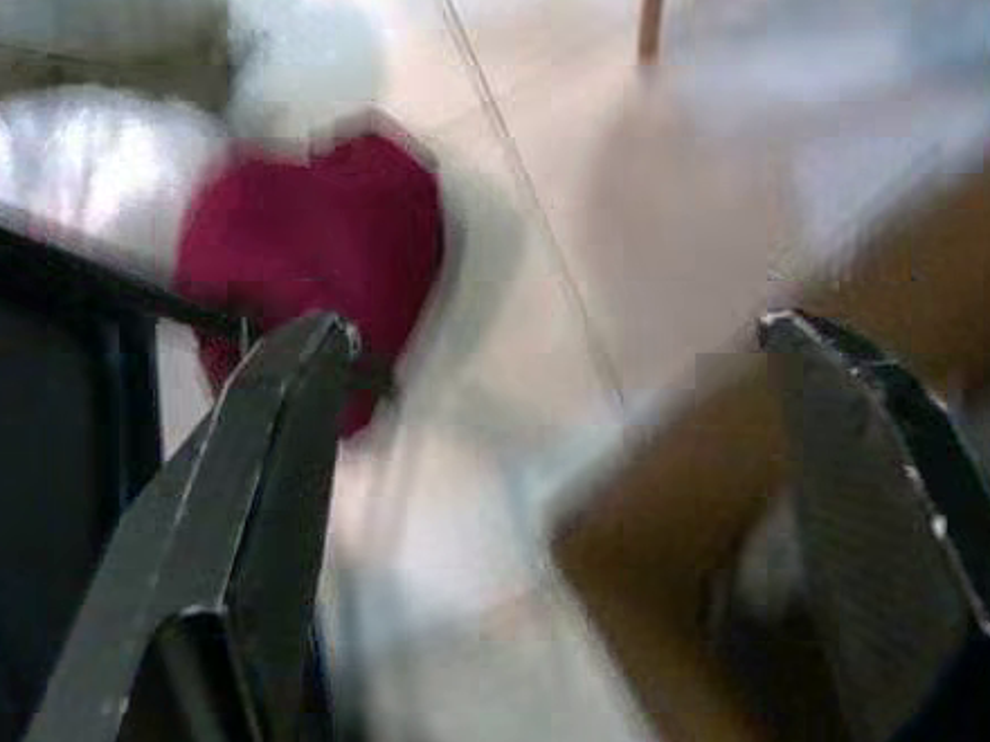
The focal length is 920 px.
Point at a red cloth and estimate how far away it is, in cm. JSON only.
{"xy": [336, 232], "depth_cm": 88.6}
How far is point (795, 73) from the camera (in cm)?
90.6
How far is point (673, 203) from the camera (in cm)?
90.3
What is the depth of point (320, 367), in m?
0.097
